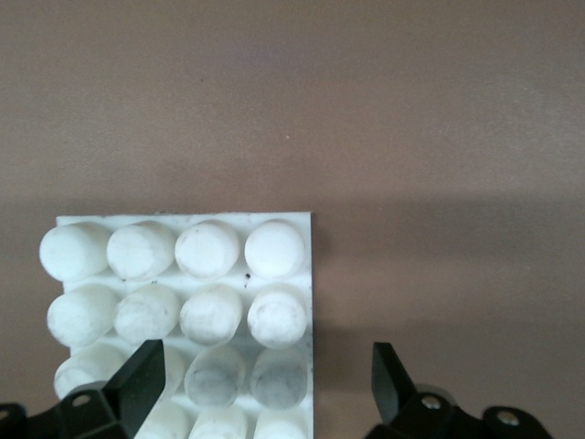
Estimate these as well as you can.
I'm wondering how far the point at <78, 154> is from the point at <96, 269>. I need it in centimeters. A rough figure will do. Answer in a sentence. Measured point to point, the point at <96, 269> and the point at <78, 154> are 6 cm apart.
What's the spatial distance between the point at <404, 323> and the point at <525, 198>? I need it in centimeters. A rough figure will do. Answer in a sentence. Between the point at <404, 323> and the point at <525, 198>, the distance is 8 cm.
More than 6 cm between the camera and the point at <409, 47>? yes
Work out how far the point at <366, 385> is from the point at <52, 279>. I need it in centimeters. A rough figure will do. Answer in a sentence. The 3D distance between the point at <366, 385> and the point at <52, 279> comes to 17 cm.
Can you tell how far the point at <404, 323> is from the camera? I need it in centimeters. A rough figure will do. Answer in a sentence. The estimated depth of the point at <404, 323> from the camera is 17 cm.
In this picture, how far from the camera is the point at <366, 385>? I need it in centimeters. A rough figure will do. Answer in a sentence. The z-distance from the camera to the point at <366, 385> is 18 cm.
